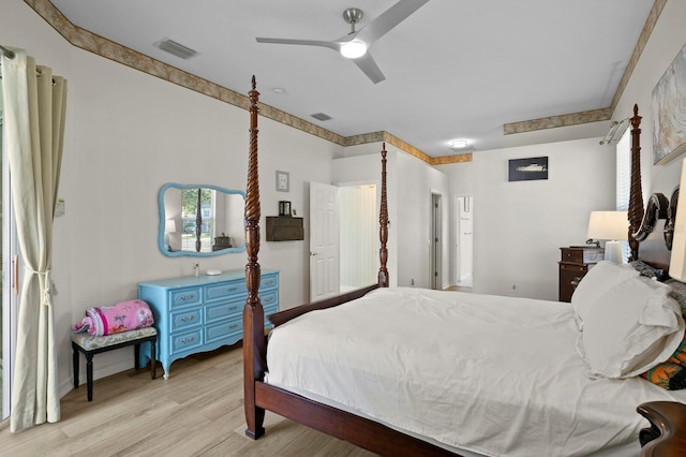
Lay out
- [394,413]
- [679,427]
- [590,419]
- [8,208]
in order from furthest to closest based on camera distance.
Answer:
[8,208] → [394,413] → [590,419] → [679,427]

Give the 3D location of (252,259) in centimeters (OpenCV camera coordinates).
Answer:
(-56, 19, 216)

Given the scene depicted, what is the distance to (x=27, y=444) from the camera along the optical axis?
2078 mm

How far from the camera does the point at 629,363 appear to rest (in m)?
1.29

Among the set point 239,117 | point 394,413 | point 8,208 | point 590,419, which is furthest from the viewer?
point 239,117

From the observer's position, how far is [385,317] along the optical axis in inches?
88.4

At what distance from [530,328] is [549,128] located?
14.1ft

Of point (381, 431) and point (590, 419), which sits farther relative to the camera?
point (381, 431)

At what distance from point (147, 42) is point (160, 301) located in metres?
2.29

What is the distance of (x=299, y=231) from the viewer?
5.16m

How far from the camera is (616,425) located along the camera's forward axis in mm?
1183

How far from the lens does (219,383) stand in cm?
294

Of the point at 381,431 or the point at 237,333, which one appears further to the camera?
the point at 237,333

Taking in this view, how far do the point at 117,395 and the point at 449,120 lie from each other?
5.12m

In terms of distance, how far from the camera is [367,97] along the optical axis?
4.36 metres

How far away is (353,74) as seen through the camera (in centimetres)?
372

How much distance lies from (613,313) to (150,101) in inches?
154

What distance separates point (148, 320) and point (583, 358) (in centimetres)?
309

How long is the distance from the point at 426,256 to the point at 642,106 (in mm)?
4032

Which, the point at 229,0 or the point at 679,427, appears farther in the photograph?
the point at 229,0

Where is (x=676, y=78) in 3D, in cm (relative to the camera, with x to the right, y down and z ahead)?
(193, -86, 203)

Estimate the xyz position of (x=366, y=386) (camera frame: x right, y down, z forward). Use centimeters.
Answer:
(11, 76, 169)

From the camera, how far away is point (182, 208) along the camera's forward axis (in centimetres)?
370
